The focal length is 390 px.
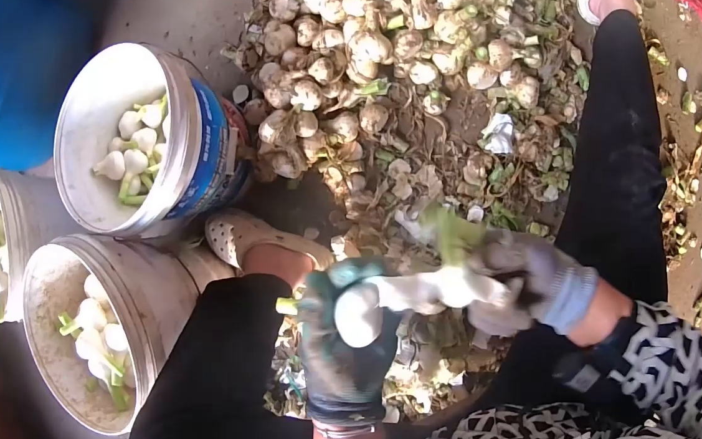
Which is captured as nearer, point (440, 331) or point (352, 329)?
point (352, 329)

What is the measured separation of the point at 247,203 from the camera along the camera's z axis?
2.386 ft

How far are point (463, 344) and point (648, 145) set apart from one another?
0.421 meters

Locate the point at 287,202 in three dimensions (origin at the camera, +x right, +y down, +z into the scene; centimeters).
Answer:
(-12.0, -3.1, 71.4)

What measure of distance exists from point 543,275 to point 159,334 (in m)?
0.461

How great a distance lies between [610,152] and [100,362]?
2.654 ft

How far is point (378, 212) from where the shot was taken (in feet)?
2.206

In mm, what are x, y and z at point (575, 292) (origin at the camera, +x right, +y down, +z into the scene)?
(197, 65, 294)

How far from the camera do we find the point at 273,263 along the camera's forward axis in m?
0.631

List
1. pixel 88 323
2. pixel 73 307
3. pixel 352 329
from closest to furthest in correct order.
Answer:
pixel 352 329
pixel 88 323
pixel 73 307

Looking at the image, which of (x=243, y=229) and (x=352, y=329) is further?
(x=243, y=229)

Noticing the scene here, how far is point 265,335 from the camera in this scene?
20.91 inches

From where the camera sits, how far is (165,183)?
0.453m

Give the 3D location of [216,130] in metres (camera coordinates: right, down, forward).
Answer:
(-0.208, -0.135, 0.555)

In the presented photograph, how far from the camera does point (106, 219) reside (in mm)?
528

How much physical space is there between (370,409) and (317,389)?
0.176 ft

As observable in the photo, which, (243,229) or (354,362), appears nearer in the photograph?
(354,362)

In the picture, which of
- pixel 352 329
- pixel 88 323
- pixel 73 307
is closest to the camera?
pixel 352 329

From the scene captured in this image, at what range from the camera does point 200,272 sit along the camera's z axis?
63.5cm

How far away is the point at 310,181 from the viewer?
705mm

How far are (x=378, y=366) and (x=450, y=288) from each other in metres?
0.101

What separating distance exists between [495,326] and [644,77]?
0.466 meters

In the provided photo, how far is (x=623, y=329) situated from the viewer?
27.0 centimetres
